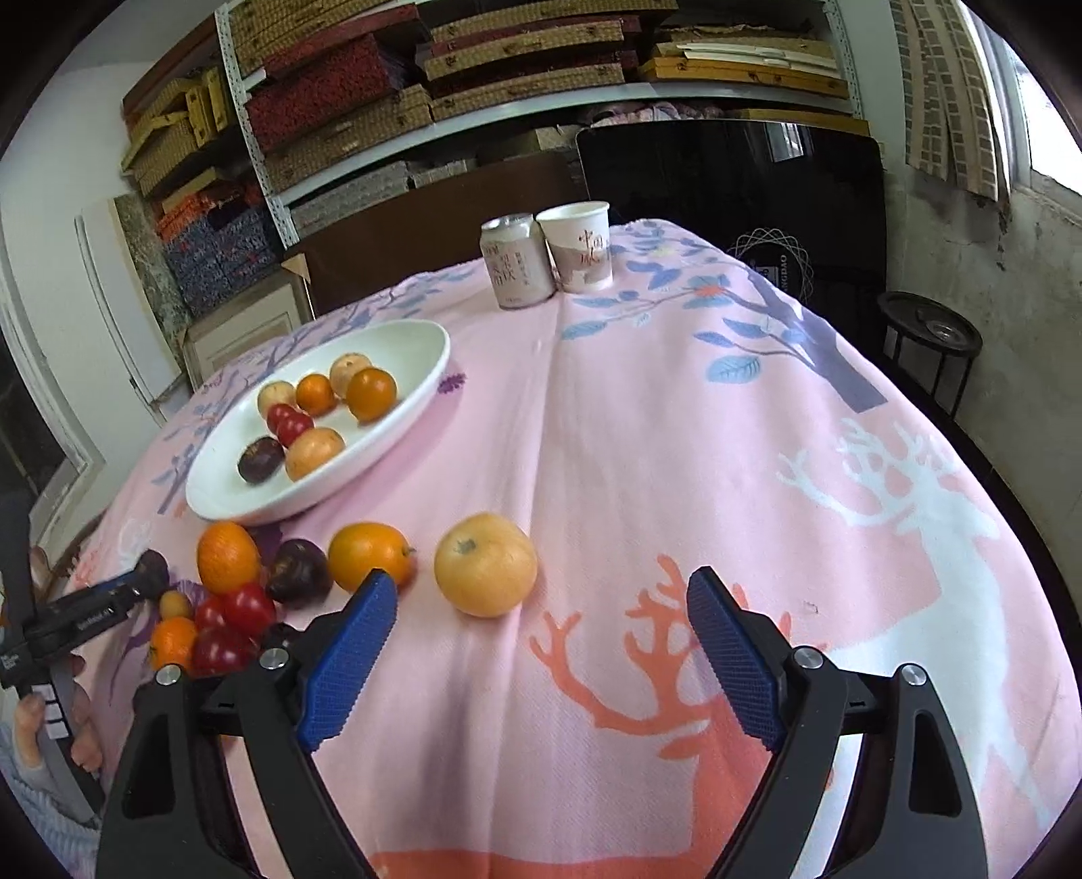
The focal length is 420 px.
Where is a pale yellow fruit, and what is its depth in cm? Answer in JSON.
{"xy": [486, 562], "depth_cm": 14.9}
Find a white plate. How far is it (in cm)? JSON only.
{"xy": [411, 349], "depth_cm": 34.5}
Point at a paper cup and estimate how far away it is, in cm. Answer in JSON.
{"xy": [576, 230], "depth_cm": 34.1}
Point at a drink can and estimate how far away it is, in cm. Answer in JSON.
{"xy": [512, 242], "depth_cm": 35.5}
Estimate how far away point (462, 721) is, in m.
0.13
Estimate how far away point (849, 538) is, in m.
0.14
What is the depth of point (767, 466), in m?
0.18
